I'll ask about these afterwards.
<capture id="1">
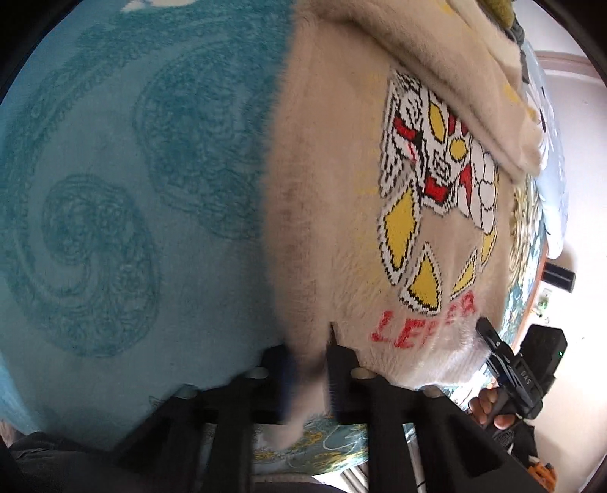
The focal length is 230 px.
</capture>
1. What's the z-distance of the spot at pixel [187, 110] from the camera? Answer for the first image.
Roughly 89 millimeters.
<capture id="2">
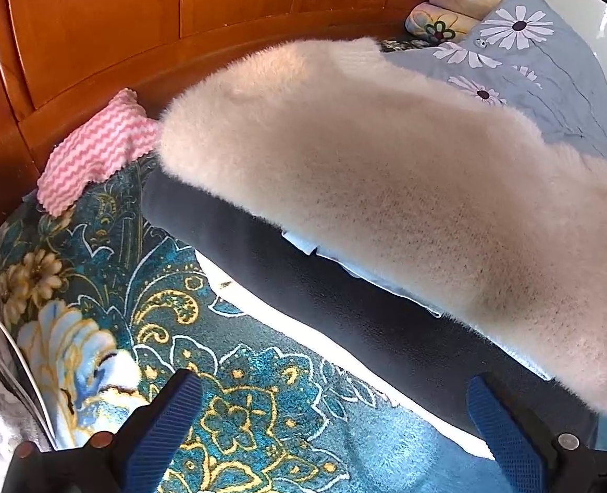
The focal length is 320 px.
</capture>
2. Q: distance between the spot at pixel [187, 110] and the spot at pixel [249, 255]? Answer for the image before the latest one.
My estimate is 87 millimeters.
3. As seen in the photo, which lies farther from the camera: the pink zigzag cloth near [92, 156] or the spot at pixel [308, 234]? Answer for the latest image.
I'd go with the pink zigzag cloth near [92, 156].
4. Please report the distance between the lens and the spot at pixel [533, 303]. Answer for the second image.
It's 100 millimeters away.
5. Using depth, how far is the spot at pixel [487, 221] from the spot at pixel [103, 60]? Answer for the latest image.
Roughly 550 millimeters in a straight line.
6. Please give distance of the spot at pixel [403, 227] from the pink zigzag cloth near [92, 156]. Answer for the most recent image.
It's about 446 millimeters.
